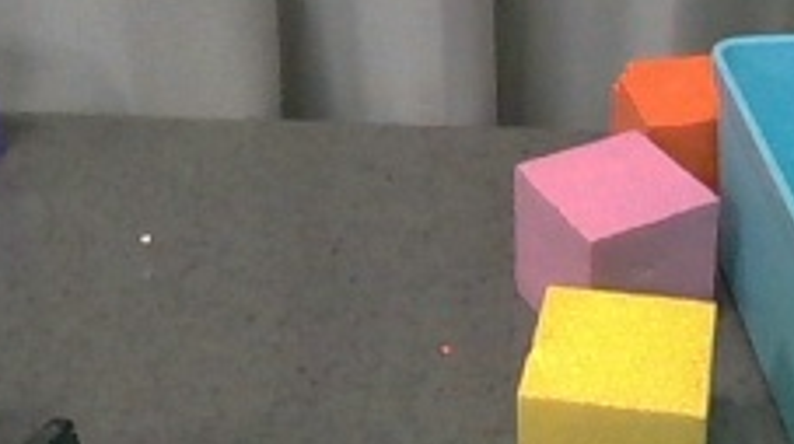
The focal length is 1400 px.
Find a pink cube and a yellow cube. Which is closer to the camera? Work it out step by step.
Pink cube: pixel (610, 215), depth ≈ 51.2 cm
Yellow cube: pixel (620, 365), depth ≈ 43.2 cm
Compare the depths: 43.2 < 51.2
Answer: yellow cube
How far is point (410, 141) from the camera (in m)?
0.681
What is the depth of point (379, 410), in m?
0.510
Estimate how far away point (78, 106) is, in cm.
71.6
